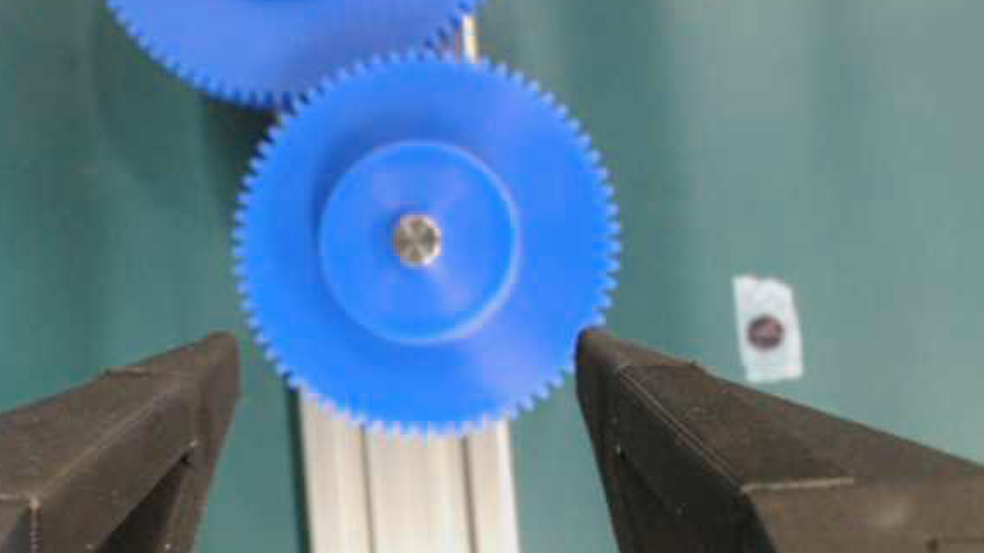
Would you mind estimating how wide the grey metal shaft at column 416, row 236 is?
1.2 centimeters
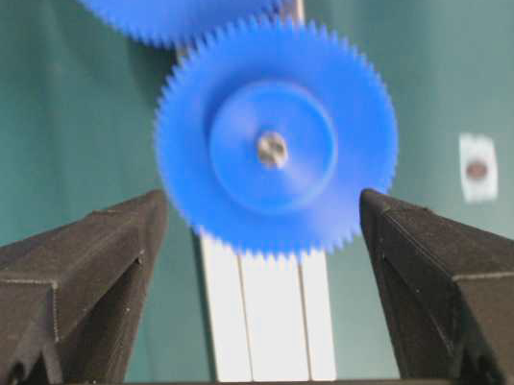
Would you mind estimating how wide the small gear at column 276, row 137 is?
10.3 centimeters
